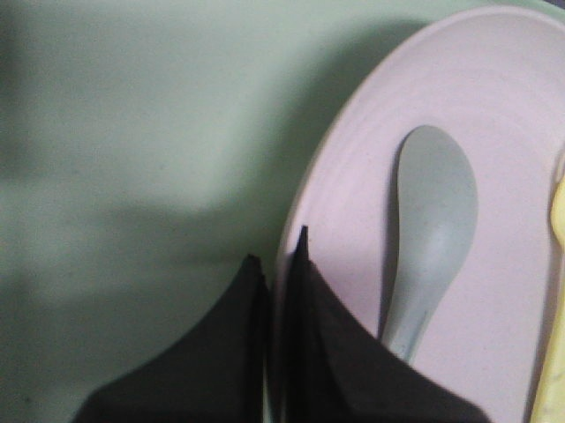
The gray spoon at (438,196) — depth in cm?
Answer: 17 centimetres.
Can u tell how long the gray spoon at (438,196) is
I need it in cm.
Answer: 8 centimetres.
